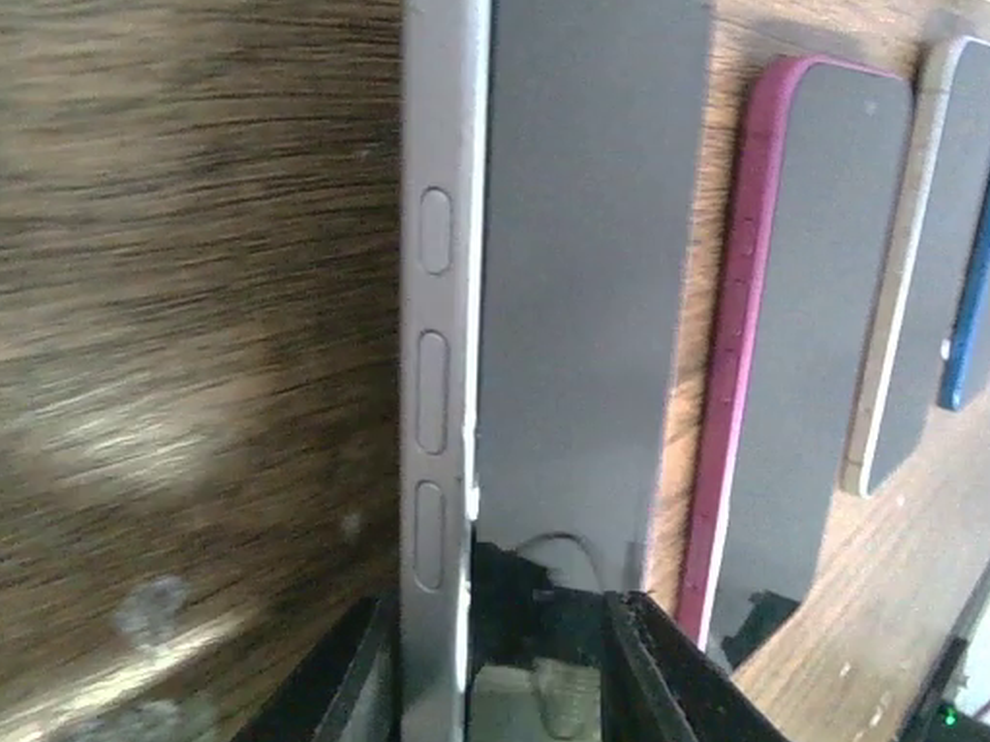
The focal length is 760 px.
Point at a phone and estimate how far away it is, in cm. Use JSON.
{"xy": [963, 80], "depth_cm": 22.0}
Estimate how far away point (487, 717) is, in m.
0.087
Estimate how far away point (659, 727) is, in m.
0.068
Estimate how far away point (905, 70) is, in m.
0.210
